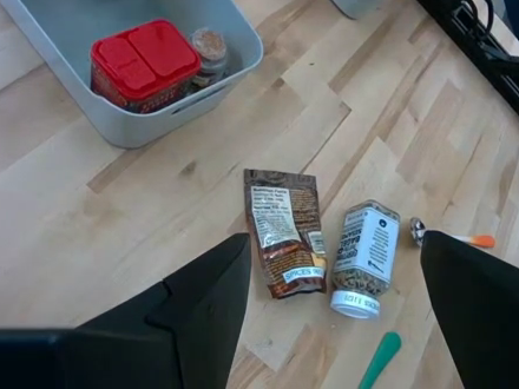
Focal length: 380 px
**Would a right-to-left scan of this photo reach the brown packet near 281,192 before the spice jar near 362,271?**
no

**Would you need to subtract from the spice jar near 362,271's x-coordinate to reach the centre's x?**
yes

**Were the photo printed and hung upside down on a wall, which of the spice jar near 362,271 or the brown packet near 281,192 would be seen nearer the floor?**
the brown packet

